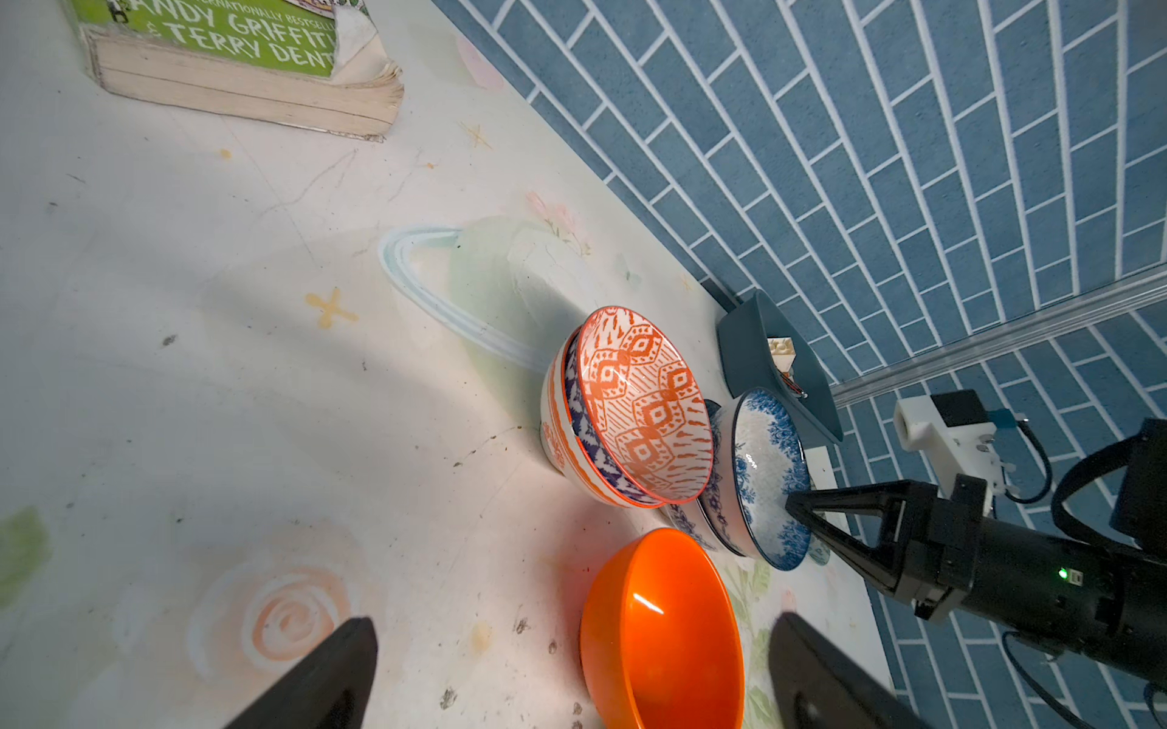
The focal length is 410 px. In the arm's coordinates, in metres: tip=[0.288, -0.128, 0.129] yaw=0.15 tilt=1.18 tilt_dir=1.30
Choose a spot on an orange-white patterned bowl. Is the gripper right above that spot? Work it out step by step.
Orange-white patterned bowl: at (643, 404)
Where the gripper would land: (368, 633)
Offset right in the picture ≈ 0.146 m
Offset up in the picture ≈ 0.137 m
Picture right, in the arm's axes = (cos(yaw), sin(yaw)) = (cos(0.15), sin(0.15)) = (0.989, 0.149)
Picture up, in the arm's axes = (-sin(yaw), cos(yaw)) = (-0.149, 0.989)
Move = offset right × picture right + offset up × picture up = 0.146 × (0.989, 0.149) + 0.137 × (-0.149, 0.989) = (0.124, 0.157) m
New position = tip + move = (0.288, -0.128) + (0.124, 0.157) = (0.412, 0.029) m
Length of the move = √(0.124² + 0.157²) = 0.200 m
Lined up (within 0.02 m)? 0.200 ≥ 0.02, so no
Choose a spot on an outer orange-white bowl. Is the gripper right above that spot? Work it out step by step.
Outer orange-white bowl: at (555, 438)
Where the gripper would land: (368, 633)
Offset right in the picture ≈ 0.065 m
Offset up in the picture ≈ 0.088 m
Picture right, in the arm's axes = (cos(yaw), sin(yaw)) = (cos(0.15), sin(0.15)) = (0.989, 0.149)
Picture up, in the arm's axes = (-sin(yaw), cos(yaw)) = (-0.149, 0.989)
Move = offset right × picture right + offset up × picture up = 0.065 × (0.989, 0.149) + 0.088 × (-0.149, 0.989) = (0.051, 0.097) m
New position = tip + move = (0.288, -0.128) + (0.051, 0.097) = (0.339, -0.031) m
Length of the move = √(0.051² + 0.097²) = 0.110 m
Lined up (within 0.02 m)? 0.110 ≥ 0.02, so no
